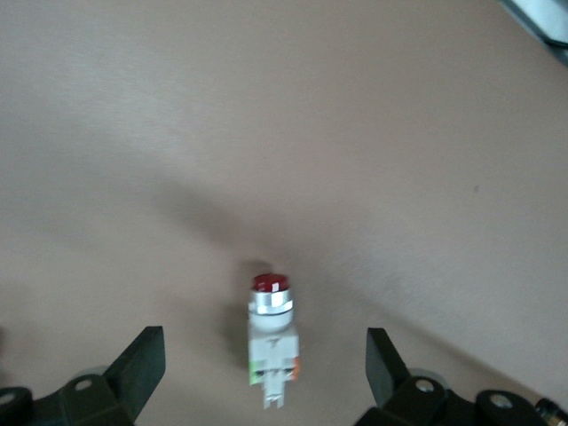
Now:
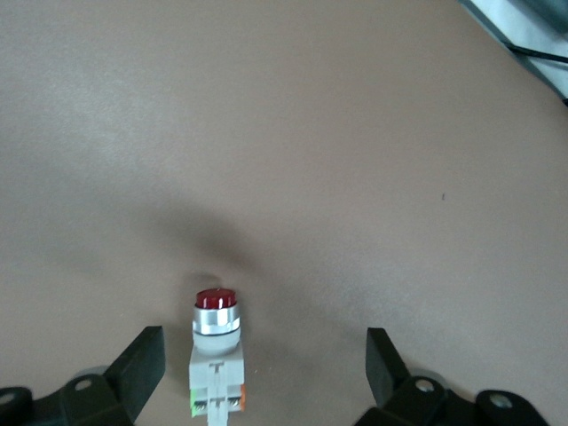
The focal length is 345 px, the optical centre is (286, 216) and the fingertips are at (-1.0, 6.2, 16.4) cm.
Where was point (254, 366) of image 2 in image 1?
[303, 342]
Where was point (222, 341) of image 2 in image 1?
[277, 320]
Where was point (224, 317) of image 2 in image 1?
[278, 299]
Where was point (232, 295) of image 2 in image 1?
[284, 280]
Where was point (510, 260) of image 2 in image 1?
[540, 248]
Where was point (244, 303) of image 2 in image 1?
[294, 287]
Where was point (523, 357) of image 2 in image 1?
[548, 338]
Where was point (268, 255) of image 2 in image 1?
[304, 242]
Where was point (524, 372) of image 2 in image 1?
[548, 352]
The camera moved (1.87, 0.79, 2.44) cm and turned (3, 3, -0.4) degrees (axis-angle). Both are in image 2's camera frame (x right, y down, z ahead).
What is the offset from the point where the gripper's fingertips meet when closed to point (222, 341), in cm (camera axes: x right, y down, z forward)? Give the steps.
Match in image 1: (277, 320)
Lens distortion: small
With the camera's turn undone = (277, 320) rotated by (-3, -3, 0.4) degrees = (258, 340)
Disparity in x = 258 - 222 = 36 px
Pixels from centre = 258 - 286 = -28 px
Depth = (focal length * move right - pixels from centre * move ahead) / disparity = (345 * 1.87 - (-28) * 2.44) / 36 = (645.15 - (-68.32)) / 36 = 713.47 / 36 = 19.8 cm
Right of the camera = (x - centre x) * depth / focal length = (222 - 286) * 19.8 / 345 = -3.7 cm
Down from the camera = (y - centre y) * depth / focal length = (341 - 216) * 19.8 / 345 = 7.2 cm
From the fingertips = (right, down, depth) - fingertips = (-3.7, 7.2, 19.8) - (-1.0, 6.2, 16.4) = (-2.7, 1.0, 3.4) cm
Would closing now pinch that exact spot? no
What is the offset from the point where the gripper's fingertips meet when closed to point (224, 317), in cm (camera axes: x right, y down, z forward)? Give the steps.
Match in image 1: (278, 299)
Lens distortion: small
With the camera's turn undone = (278, 299) rotated by (-3, -3, 0.4) degrees = (259, 319)
Disparity in x = 259 - 224 = 35 px
Pixels from centre = 259 - 286 = -27 px
Depth = (focal length * move right - pixels from centre * move ahead) / disparity = (345 * 1.87 - (-27) * 2.44) / 35 = (645.15 - (-65.88)) / 35 = 711.03 / 35 = 20.3 cm
Right of the camera = (x - centre x) * depth / focal length = (224 - 286) * 20.3 / 345 = -3.6 cm
Down from the camera = (y - centre y) * depth / focal length = (317 - 216) * 20.3 / 345 = 5.9 cm
From the fingertips = (right, down, depth) - fingertips = (-3.6, 5.9, 20.3) - (-1.0, 6.2, 16.4) = (-2.6, -0.3, 3.9) cm
Would closing now pinch that exact spot? no
